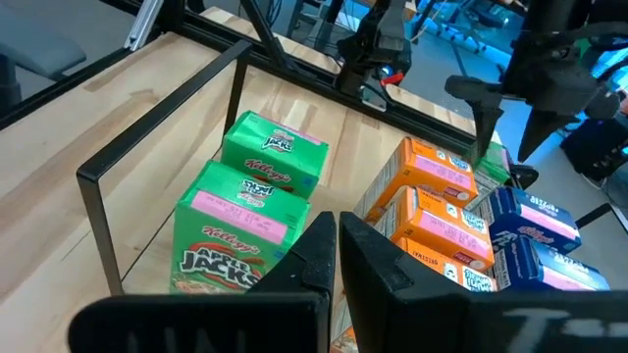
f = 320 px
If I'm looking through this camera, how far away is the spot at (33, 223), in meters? 0.297 meters
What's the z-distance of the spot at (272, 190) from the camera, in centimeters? 20.0 centimeters
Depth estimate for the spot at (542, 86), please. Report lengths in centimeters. 34.1 centimeters
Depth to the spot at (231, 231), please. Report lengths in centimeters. 18.3 centimeters
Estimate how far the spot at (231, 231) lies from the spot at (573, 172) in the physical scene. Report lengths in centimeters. 376.8 centimeters
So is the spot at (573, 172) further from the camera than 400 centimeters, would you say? no
